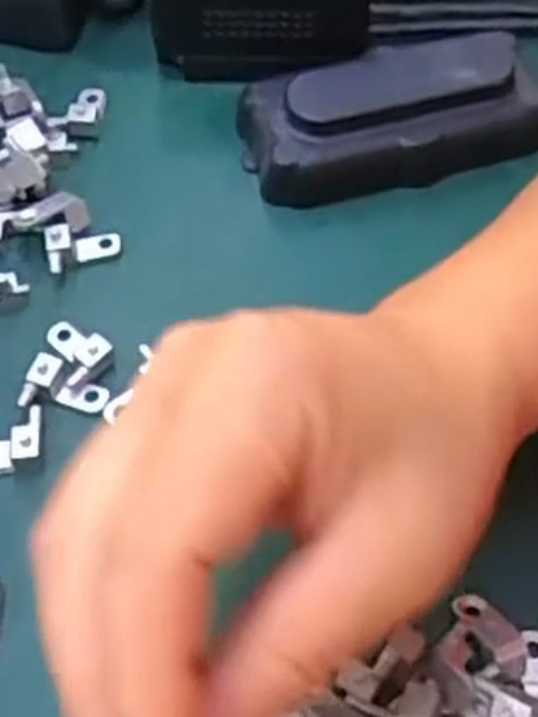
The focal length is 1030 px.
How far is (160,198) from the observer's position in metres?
0.357

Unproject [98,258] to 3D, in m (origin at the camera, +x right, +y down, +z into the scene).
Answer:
(-0.056, -0.033, 0.342)

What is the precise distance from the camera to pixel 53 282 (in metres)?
0.336

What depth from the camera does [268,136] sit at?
34.8cm

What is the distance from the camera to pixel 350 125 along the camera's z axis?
0.341 meters

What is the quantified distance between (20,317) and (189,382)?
152 mm

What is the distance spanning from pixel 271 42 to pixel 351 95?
0.043 metres

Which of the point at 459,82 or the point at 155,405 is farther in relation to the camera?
the point at 459,82

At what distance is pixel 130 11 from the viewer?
39.2 centimetres

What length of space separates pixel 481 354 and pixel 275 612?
0.069 m

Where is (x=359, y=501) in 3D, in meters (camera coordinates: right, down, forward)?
(0.017, 0.027, 0.198)

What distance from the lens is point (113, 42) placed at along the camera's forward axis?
392 millimetres

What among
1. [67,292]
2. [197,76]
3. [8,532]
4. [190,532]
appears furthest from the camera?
[197,76]

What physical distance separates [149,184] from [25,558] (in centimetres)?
13.4

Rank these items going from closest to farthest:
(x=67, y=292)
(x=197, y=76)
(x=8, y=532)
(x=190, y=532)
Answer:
(x=190, y=532)
(x=8, y=532)
(x=67, y=292)
(x=197, y=76)

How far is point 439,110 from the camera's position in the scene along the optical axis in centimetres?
34.5

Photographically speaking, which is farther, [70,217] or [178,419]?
[70,217]

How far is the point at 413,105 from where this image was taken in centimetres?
34.2

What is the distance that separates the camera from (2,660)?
0.920 feet

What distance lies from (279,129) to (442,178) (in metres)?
0.062

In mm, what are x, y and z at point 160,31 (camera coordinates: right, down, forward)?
(-39, -117, 364)
